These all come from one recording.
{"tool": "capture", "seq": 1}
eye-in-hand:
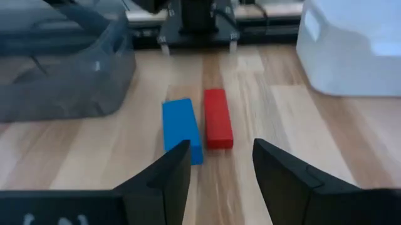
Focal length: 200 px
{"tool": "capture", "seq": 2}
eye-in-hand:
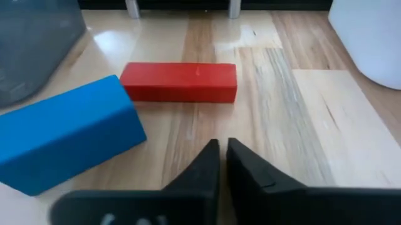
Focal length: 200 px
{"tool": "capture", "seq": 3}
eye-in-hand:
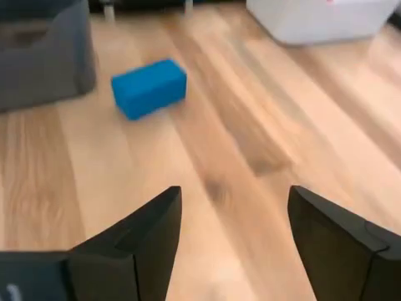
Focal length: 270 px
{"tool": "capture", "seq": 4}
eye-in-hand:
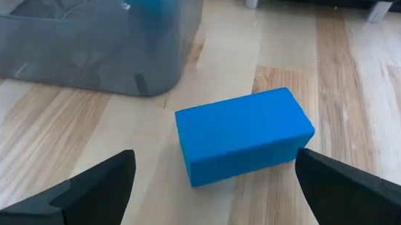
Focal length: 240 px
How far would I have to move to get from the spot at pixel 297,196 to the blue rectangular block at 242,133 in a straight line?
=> 47 mm
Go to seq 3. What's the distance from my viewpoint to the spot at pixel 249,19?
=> 385 mm
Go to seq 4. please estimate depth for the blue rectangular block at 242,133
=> 108 mm
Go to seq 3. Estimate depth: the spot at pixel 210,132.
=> 246 mm
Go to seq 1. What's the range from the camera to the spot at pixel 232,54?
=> 317 mm
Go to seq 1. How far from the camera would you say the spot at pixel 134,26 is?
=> 362 mm
